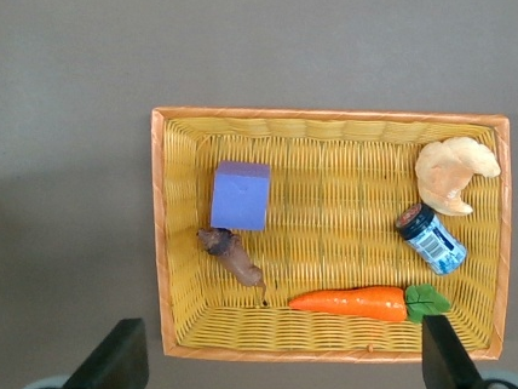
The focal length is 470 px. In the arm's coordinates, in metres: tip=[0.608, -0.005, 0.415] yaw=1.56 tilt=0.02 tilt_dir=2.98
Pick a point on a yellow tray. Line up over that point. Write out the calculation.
Yellow tray: pixel (343, 165)
Spot straight below the gripper: (304, 169)
Error right in the image ≈ 0.048 m
Error up in the image ≈ 0.005 m
Image right, in the arm's axes = (cos(yaw), sin(yaw)) = (cos(1.56), sin(1.56)) = (0.011, 1.000)
Image up, in the arm's axes = (-sin(yaw), cos(yaw)) = (-1.000, 0.011)
Move = error right * image right + error up * image up = 0.048 * (0.011, 1.000) + 0.005 * (-1.000, 0.011) = (-0.004, 0.048) m
Goal = tip + move = (0.608, -0.005) + (-0.004, 0.048) = (0.604, 0.043) m
Distance to move = sqrt((-0.004)^2 + 0.048^2) = 0.048 m
Already lined up (within 0.02 m)? 0.048 >= 0.02, so no
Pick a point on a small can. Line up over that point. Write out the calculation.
Small can: pixel (418, 226)
Spot straight below the gripper: (304, 169)
Error right in the image ≈ 0.132 m
Error up in the image ≈ -0.062 m
Image right, in the arm's axes = (cos(yaw), sin(yaw)) = (cos(1.56), sin(1.56)) = (0.011, 1.000)
Image up, in the arm's axes = (-sin(yaw), cos(yaw)) = (-1.000, 0.011)
Move = error right * image right + error up * image up = 0.132 * (0.011, 1.000) + (-0.062) * (-1.000, 0.011) = (0.063, 0.131) m
Goal = tip + move = (0.608, -0.005) + (0.063, 0.131) = (0.671, 0.126) m
Distance to move = sqrt(0.063^2 + 0.131^2) = 0.145 m
Already lined up (within 0.02 m)? 0.145 >= 0.02, so no
